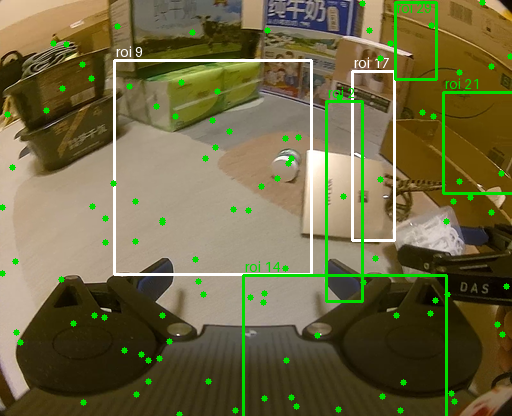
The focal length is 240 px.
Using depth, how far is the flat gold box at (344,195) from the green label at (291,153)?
9.2 centimetres

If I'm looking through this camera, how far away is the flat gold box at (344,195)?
22.5 centimetres

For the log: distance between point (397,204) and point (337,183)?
10.3 centimetres

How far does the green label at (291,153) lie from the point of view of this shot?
28.7 centimetres

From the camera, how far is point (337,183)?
22.8 centimetres

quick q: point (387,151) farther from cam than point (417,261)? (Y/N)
Y

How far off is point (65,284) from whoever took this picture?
7.0 centimetres

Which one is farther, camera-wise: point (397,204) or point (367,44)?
point (367,44)

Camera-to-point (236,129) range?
39.7 centimetres

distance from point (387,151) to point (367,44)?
19.0 centimetres

